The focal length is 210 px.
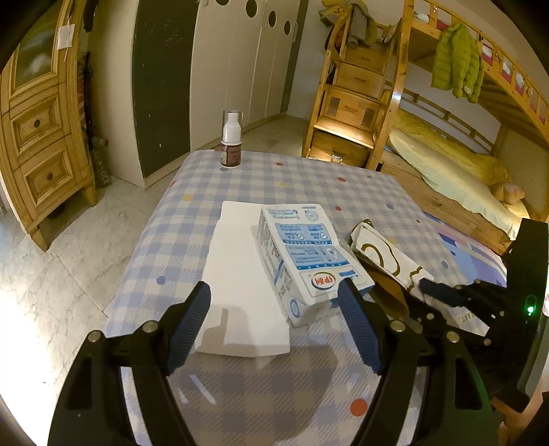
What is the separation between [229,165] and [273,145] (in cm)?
137.3

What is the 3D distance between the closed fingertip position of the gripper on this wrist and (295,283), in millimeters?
19

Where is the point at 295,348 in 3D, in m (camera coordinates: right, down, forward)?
(0.017, 0.089, 0.144)

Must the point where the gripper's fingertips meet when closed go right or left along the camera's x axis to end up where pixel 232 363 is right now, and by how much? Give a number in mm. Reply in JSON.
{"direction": "left", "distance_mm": 29}

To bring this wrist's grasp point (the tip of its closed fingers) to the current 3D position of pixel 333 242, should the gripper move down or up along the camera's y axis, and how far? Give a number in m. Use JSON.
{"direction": "up", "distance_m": 0.026}

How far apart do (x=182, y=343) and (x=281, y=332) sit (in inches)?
3.75

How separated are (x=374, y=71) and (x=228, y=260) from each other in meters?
2.01

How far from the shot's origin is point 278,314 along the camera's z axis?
16.4cm

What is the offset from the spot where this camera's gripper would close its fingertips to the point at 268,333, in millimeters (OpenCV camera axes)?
(-4, 44, 20)

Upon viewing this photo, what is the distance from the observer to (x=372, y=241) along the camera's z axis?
207 mm

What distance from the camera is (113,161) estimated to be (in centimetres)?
89.3

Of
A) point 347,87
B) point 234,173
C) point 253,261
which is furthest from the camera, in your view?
point 347,87

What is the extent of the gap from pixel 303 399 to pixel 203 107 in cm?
137.3

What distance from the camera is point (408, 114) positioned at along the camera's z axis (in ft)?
5.63

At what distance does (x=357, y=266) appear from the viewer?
16.5 cm

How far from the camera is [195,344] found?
134 millimetres

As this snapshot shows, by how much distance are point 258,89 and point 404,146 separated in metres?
1.30

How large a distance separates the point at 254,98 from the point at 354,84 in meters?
0.91

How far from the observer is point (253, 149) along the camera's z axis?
1464 millimetres

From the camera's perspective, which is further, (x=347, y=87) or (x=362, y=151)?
(x=347, y=87)

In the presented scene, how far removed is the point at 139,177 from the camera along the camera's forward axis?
2.988ft

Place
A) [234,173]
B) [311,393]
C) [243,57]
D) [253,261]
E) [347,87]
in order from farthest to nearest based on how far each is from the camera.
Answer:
[347,87] → [243,57] → [234,173] → [253,261] → [311,393]

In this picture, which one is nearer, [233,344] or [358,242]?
[233,344]

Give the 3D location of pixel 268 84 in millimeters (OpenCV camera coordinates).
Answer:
(-47, -1419, 1673)

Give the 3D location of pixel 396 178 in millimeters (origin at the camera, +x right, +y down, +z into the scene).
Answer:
(786, -341, 1163)

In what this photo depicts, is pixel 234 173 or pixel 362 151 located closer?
pixel 234 173

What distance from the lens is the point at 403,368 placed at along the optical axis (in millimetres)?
49
